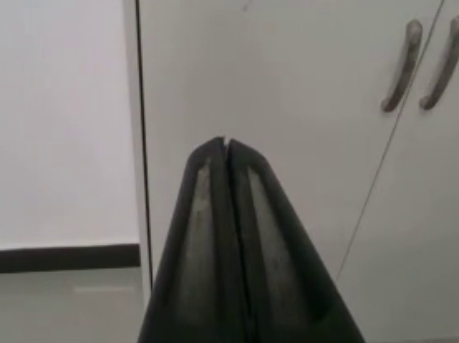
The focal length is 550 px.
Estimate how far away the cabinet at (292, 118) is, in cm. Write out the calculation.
Real span ~ 23.4 cm
Edges: (136, 116), (396, 120)
Apparent span = sqrt((396 - 136)**2 + (120 - 116)**2) = 260 px
Distance = focal length * real span / apparent span = 550 * 23.4 / 260 = 49.5 cm
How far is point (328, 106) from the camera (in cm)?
47.1
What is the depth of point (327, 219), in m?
0.589
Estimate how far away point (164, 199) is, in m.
0.528
